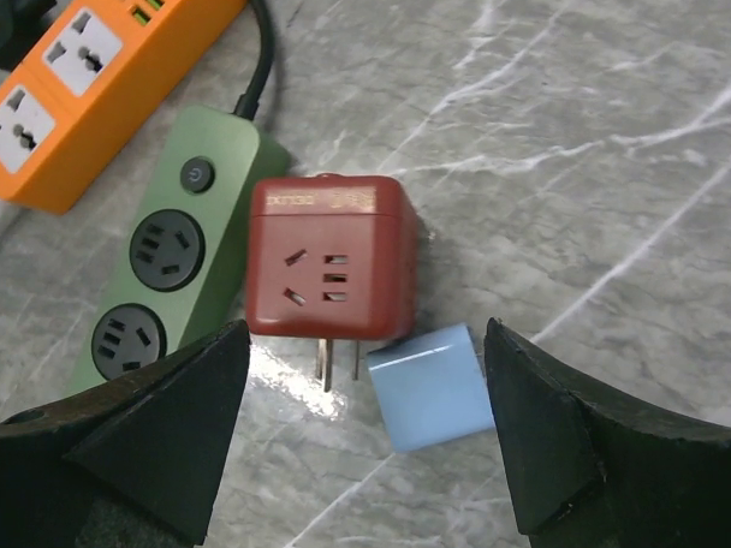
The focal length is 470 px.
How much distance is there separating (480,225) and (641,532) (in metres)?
0.159

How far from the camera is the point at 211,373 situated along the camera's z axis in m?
0.120

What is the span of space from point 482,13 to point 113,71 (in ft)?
0.573

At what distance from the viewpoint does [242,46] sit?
0.245 meters

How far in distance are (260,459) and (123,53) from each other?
201mm

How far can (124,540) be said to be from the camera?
8.3cm

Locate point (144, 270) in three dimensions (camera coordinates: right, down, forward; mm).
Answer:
(-97, -1, 209)

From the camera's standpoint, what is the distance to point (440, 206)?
21.4 centimetres

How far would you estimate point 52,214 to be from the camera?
10.27 inches

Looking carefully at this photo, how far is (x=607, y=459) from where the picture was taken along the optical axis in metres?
0.065

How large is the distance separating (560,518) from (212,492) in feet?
0.276

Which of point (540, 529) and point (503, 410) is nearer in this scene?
point (540, 529)

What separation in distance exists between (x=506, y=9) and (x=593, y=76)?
51 millimetres

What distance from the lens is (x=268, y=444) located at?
221 millimetres

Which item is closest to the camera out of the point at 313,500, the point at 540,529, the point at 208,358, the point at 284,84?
the point at 540,529

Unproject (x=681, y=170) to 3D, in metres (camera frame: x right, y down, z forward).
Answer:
(0.132, -0.044, 0.192)

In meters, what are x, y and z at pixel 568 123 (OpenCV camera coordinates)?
(0.089, -0.066, 0.205)

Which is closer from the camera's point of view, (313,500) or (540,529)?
(540,529)

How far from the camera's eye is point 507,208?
0.207 meters

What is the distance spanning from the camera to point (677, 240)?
19.0cm

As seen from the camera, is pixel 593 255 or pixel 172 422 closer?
pixel 172 422

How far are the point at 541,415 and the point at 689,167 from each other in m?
0.159

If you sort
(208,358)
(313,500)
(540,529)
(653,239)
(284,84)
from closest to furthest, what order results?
1. (540,529)
2. (208,358)
3. (653,239)
4. (313,500)
5. (284,84)
